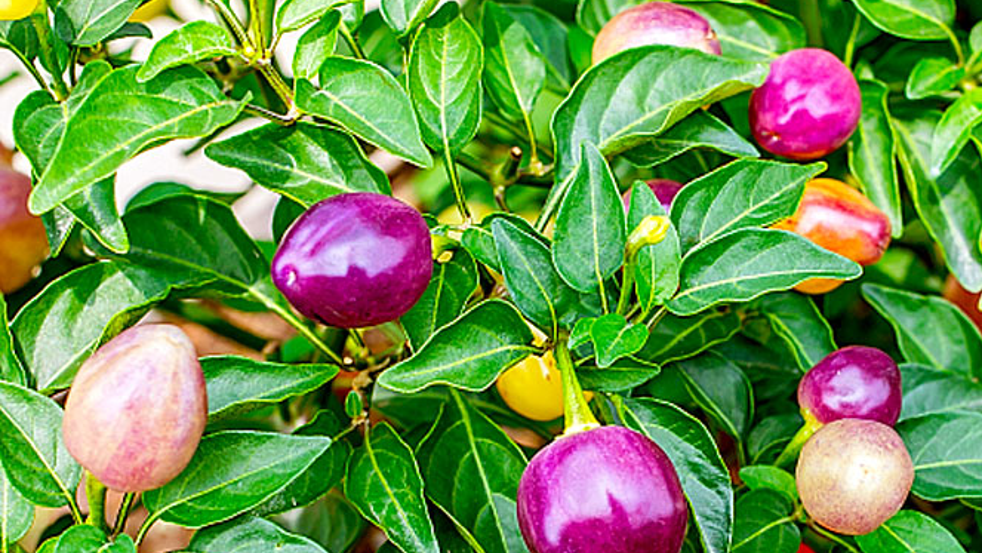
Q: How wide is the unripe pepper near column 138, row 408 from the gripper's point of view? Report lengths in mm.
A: Best guess: 16 millimeters.
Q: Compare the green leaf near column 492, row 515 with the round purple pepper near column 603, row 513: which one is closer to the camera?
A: The round purple pepper is nearer the lens.
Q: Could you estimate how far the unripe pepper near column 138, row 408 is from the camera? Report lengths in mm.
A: 224 millimeters or so.
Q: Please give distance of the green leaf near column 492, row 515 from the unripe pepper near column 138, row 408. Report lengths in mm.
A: 54 millimeters or so.
